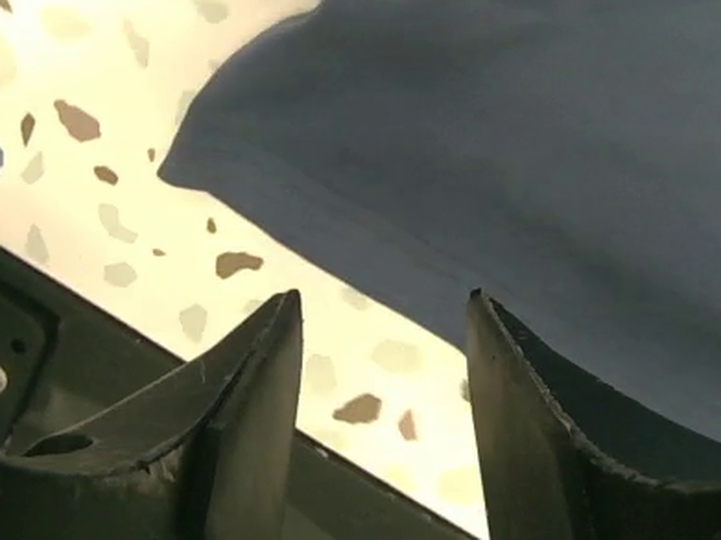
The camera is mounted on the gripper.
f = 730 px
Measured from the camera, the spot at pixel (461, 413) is 28 cm away.
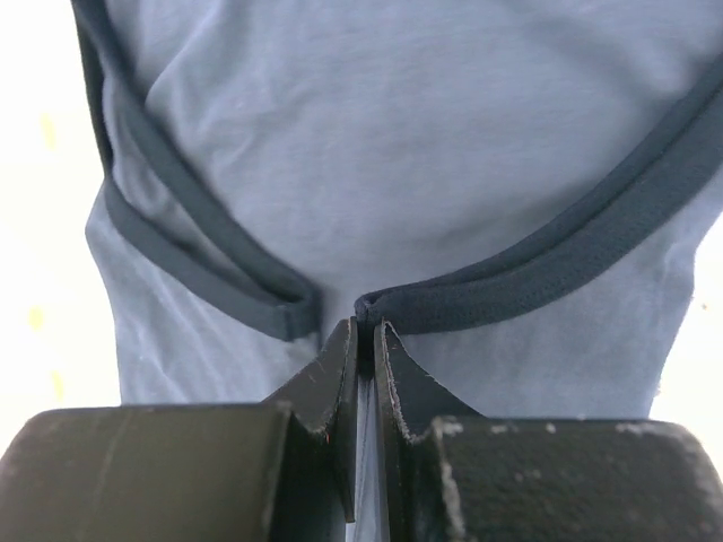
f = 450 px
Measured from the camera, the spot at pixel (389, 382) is 9 cm away.
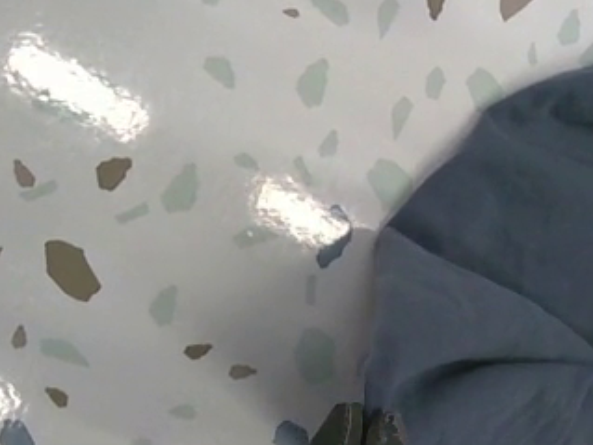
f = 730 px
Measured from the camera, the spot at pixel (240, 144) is 25 cm away.
